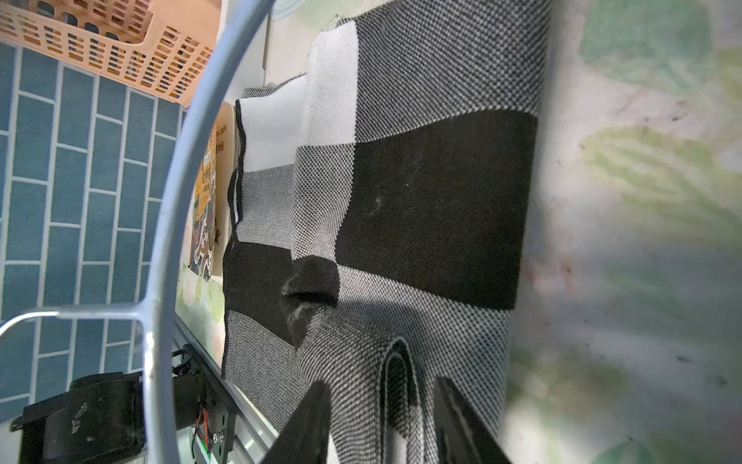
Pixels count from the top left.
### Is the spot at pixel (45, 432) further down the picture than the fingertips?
Yes.

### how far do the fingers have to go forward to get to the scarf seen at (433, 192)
6.0 cm more.

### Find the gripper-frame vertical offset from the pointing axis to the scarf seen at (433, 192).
Shift 5.1 cm up.

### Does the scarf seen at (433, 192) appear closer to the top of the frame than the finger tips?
Yes.

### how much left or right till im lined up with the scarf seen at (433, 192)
About 2.8 cm right.

